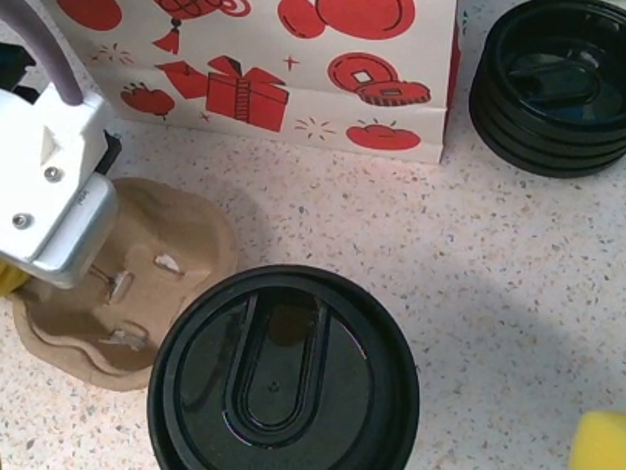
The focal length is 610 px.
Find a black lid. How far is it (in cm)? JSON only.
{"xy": [284, 401], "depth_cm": 18.6}
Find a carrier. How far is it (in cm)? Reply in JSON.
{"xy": [141, 290], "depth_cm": 34.0}
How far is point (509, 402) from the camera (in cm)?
28.4
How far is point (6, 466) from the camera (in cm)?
30.9
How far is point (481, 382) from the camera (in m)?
0.290
